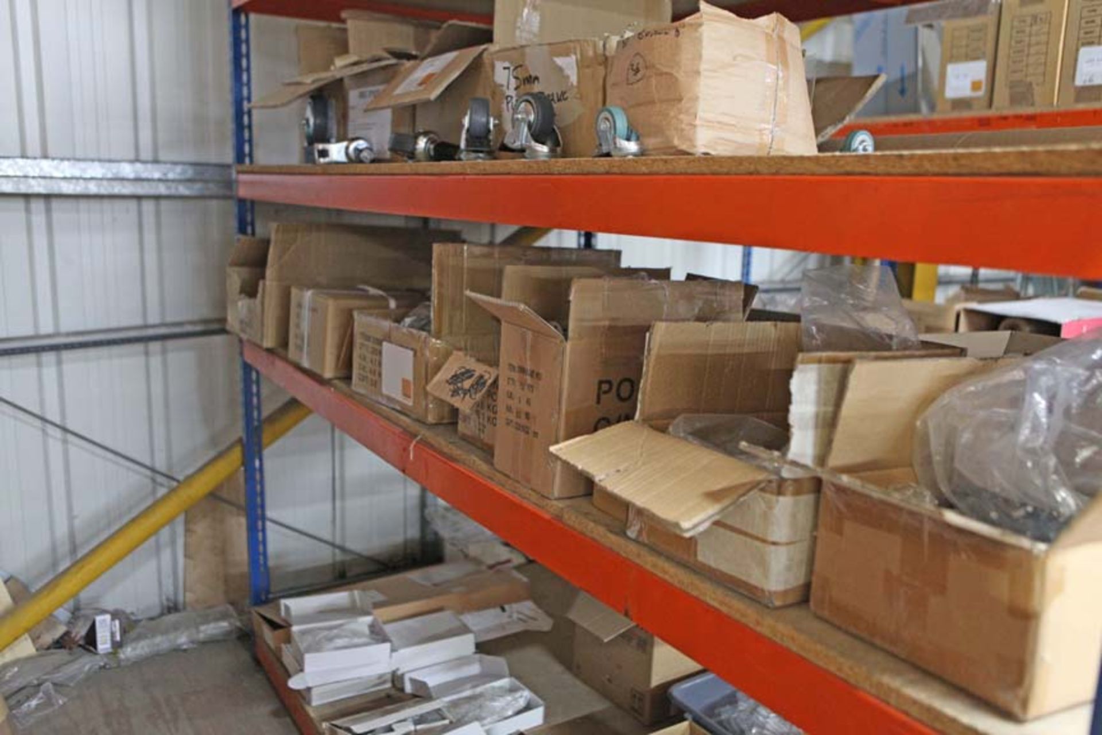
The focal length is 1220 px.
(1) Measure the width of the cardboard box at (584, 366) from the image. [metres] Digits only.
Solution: 0.33
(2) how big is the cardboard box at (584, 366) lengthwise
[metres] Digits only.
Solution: 0.47
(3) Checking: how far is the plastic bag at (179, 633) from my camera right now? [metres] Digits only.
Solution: 3.44
